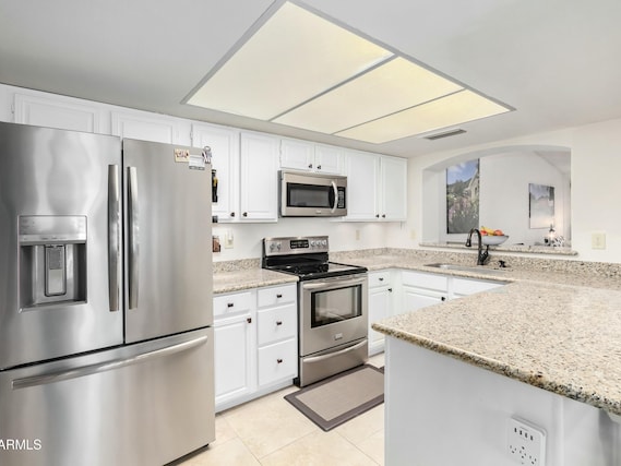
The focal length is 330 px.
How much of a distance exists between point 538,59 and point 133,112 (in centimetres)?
239

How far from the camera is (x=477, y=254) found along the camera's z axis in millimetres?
3418

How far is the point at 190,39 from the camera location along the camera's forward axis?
1436 mm

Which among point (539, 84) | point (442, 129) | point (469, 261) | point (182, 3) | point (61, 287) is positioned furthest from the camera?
point (469, 261)

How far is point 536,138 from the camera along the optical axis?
2928 mm

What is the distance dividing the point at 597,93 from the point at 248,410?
3072 millimetres

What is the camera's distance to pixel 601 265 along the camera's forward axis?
261 centimetres

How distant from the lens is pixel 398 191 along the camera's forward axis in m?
3.89

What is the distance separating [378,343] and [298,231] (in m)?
1.36

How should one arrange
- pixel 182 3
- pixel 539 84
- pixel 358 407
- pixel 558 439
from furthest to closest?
pixel 358 407 → pixel 539 84 → pixel 182 3 → pixel 558 439

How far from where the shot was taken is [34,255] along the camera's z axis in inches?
56.6

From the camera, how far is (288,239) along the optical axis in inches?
127

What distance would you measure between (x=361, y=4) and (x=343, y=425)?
2292mm

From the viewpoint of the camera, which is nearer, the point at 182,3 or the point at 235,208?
the point at 182,3

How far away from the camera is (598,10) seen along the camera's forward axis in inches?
48.3

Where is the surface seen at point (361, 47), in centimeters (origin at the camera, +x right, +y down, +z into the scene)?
(24, -85, 151)

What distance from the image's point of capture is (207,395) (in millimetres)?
1926

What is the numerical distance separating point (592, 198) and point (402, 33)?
235 centimetres

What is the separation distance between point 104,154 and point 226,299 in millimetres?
1149

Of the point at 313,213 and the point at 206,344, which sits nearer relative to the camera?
the point at 206,344

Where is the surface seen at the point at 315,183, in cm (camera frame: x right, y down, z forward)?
(5, -46, 310)

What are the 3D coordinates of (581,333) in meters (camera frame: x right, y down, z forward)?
(0.88, 0.33, 1.06)

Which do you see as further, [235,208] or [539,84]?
[235,208]
